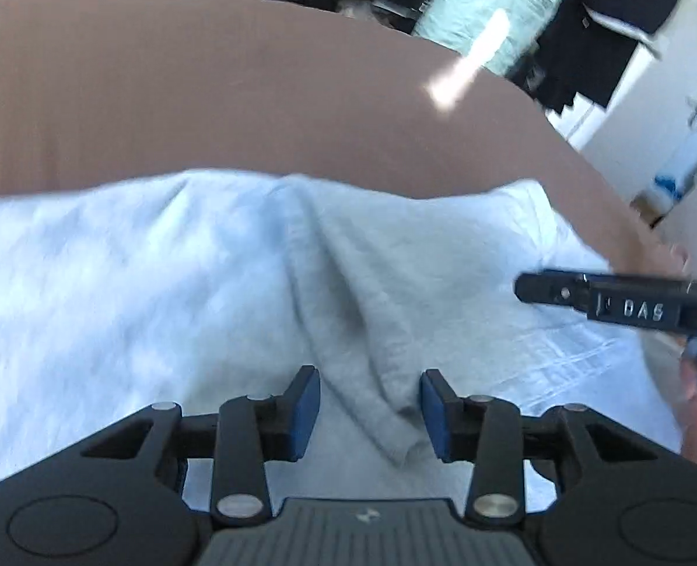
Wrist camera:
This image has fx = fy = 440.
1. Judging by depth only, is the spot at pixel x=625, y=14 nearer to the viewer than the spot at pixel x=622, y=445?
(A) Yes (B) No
B
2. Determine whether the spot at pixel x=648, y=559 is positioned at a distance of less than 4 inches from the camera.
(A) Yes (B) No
A
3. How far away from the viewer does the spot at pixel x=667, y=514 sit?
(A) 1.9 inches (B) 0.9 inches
A
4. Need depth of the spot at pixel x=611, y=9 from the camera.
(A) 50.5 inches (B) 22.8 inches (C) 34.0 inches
C
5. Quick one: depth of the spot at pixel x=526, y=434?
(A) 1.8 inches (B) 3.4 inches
B
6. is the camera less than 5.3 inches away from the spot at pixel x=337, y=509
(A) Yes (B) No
A
